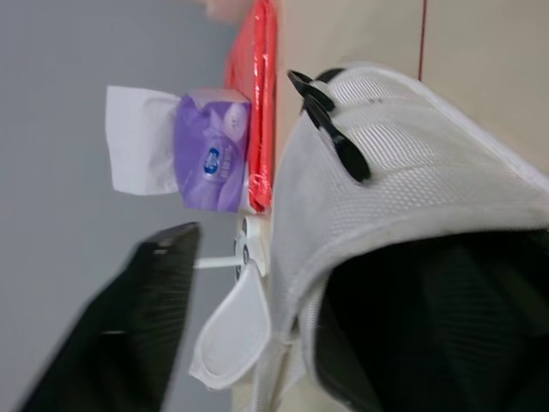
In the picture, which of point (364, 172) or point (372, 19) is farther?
point (372, 19)

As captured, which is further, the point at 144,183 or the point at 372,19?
the point at 144,183

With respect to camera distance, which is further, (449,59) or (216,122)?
(216,122)

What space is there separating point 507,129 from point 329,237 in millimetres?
63

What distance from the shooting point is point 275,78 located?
0.324 metres

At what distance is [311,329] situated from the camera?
0.088 m

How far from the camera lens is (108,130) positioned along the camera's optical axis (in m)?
0.369

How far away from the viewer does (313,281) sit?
0.085m

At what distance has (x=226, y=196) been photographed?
370mm

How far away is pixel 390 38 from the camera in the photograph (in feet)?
0.490

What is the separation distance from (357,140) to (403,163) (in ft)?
0.057

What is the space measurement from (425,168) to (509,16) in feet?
0.198

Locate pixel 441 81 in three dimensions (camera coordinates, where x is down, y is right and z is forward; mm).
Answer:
(-46, 59, 121)

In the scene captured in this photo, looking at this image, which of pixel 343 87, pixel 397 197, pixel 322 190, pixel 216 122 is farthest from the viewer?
pixel 216 122

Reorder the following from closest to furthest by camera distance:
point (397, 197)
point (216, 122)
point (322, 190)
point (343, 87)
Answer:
1. point (397, 197)
2. point (322, 190)
3. point (343, 87)
4. point (216, 122)

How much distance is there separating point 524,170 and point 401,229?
0.139 feet

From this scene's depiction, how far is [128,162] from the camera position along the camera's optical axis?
381 millimetres

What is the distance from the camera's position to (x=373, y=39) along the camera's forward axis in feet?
0.530

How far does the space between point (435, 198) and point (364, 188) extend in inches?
0.65

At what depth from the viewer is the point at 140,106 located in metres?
0.362

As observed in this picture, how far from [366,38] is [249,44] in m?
0.216

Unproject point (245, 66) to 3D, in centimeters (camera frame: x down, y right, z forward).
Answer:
(-15.3, -3.5, 36.3)

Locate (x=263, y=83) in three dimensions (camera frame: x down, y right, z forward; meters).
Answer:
(-0.121, -0.014, 0.328)
